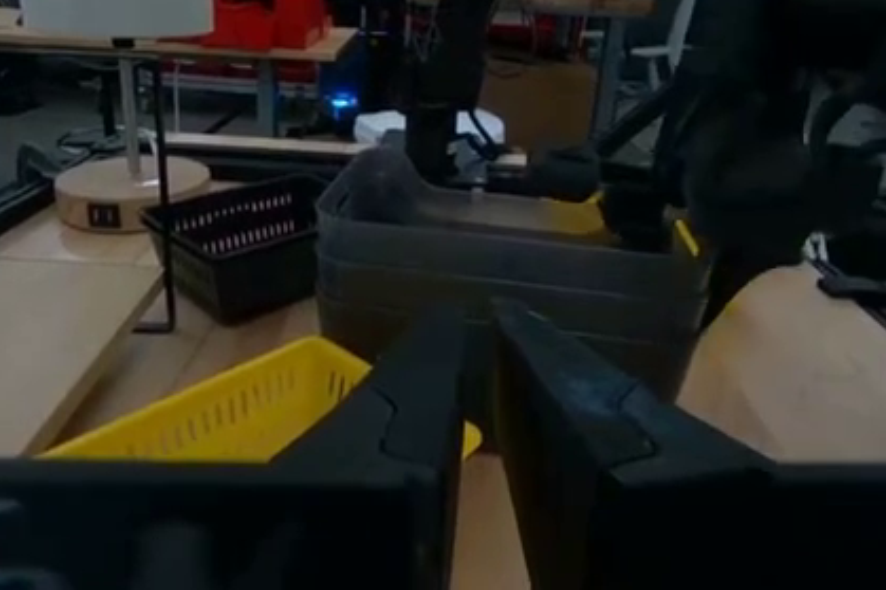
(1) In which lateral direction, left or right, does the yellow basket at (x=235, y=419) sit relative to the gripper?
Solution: Hmm, left.
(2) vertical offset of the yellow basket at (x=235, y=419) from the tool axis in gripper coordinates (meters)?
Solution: Move the gripper 0.139 meters down.
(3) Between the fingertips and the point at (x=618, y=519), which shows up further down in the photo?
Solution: In the photo, the point at (x=618, y=519) appears further down.
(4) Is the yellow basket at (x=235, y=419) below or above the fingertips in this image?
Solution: The yellow basket at (x=235, y=419) appears below the fingertips in the image.
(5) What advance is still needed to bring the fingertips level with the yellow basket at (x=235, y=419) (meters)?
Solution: Close to 0.164 meters.
